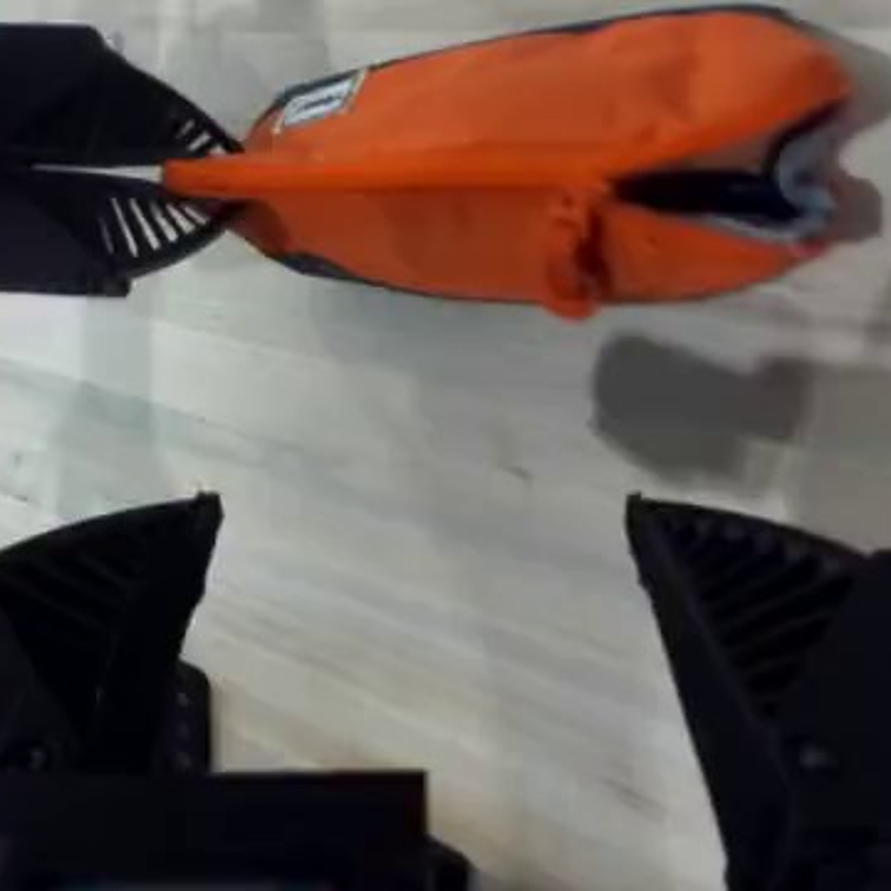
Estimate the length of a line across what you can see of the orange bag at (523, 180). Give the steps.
Actual span ≈ 19.8 cm
Edge pixels: (237, 229), (825, 129)
Span in the image = √((825 - 237)² + (229 - 129)²) = 596 px
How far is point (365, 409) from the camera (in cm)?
40.3
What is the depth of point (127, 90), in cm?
30.2
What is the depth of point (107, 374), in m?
0.49
